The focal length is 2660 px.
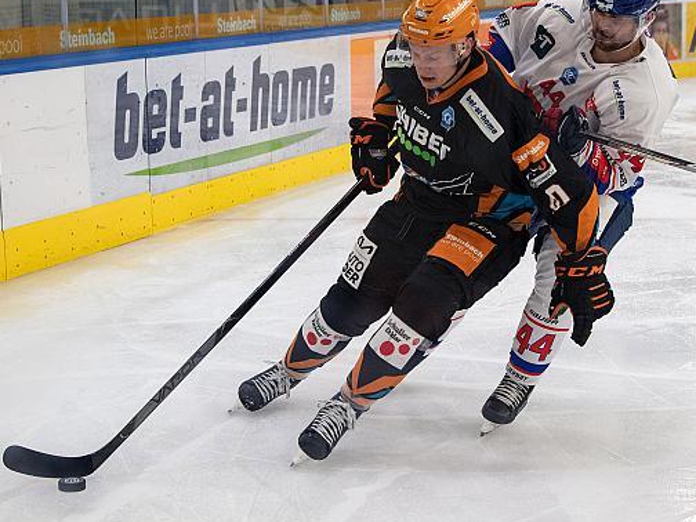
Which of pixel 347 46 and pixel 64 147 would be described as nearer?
pixel 64 147

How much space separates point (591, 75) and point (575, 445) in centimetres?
89

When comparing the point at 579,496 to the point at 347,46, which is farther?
the point at 347,46

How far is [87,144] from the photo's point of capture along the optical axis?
10667 millimetres

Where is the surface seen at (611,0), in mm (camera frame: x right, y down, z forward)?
(591, -584, 5963)

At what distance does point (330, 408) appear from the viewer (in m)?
6.18

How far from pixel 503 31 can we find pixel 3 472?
5.63 feet

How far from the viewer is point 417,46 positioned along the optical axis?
18.8 ft

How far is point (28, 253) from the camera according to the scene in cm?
1004

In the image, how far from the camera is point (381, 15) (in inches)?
668

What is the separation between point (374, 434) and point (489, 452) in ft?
1.16

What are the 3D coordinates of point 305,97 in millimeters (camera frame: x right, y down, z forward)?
(-228, -887, 14431)

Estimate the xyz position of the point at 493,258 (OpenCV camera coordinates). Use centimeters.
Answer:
(34, 0, 617)

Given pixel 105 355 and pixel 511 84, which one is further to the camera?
pixel 105 355

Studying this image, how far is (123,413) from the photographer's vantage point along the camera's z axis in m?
6.94

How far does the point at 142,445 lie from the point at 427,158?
99 cm

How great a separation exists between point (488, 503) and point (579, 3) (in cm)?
155

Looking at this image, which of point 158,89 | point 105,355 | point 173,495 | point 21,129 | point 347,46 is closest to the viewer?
point 173,495

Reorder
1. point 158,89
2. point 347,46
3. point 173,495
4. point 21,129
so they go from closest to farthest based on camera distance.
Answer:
1. point 173,495
2. point 21,129
3. point 158,89
4. point 347,46

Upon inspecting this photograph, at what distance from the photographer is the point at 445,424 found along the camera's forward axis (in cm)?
675

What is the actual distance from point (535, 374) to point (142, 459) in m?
1.10

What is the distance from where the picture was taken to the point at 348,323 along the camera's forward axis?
21.0 feet

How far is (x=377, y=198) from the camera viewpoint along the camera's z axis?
44.1 feet
